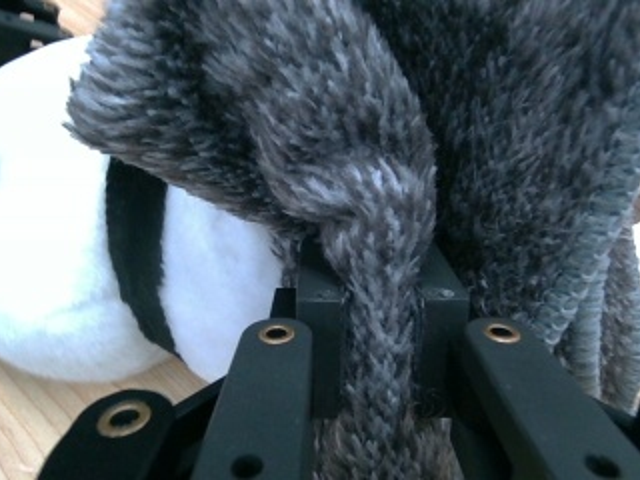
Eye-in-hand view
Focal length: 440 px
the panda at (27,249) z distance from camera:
17 centimetres
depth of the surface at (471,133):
9 centimetres
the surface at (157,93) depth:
8 centimetres
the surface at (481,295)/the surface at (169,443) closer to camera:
the surface at (169,443)
